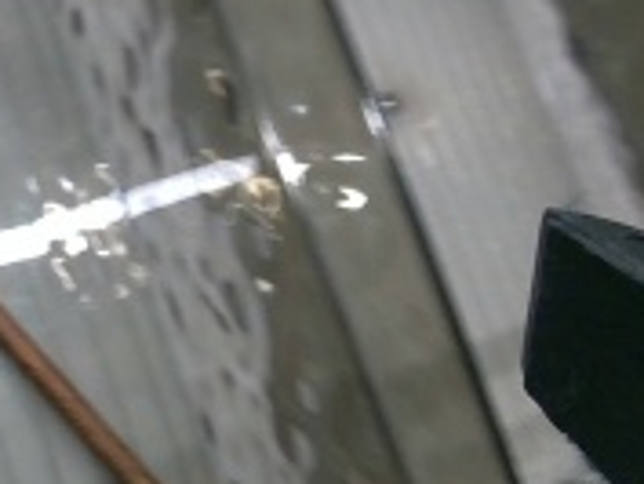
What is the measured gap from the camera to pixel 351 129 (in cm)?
16.2

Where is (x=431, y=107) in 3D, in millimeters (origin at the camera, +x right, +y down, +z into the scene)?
(36, -46, 279)

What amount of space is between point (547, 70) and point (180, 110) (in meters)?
0.185

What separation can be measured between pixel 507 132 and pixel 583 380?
0.211 m

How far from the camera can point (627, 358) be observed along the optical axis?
8.8cm

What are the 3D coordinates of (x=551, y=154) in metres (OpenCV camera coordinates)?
(0.081, -0.032, 0.303)

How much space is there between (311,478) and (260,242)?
0.050 m

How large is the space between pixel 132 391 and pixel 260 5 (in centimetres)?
9.9

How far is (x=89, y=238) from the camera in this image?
19.9 cm

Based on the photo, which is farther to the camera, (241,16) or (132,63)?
(132,63)

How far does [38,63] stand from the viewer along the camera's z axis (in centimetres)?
20.5

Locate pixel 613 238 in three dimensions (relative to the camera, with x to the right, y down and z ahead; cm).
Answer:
(3.2, -0.1, 9.4)

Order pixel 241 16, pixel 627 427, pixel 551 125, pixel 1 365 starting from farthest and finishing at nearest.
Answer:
pixel 551 125 → pixel 1 365 → pixel 241 16 → pixel 627 427

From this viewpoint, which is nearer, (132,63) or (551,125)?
(132,63)

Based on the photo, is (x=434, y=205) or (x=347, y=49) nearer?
(x=347, y=49)

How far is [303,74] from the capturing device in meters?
0.165

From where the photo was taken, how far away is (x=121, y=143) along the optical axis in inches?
7.70

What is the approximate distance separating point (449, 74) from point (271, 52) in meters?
0.142

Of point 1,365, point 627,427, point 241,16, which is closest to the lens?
point 627,427

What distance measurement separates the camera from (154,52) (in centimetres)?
17.2

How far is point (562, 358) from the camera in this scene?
9.8 cm

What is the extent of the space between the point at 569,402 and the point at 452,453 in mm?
68

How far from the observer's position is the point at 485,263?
271mm
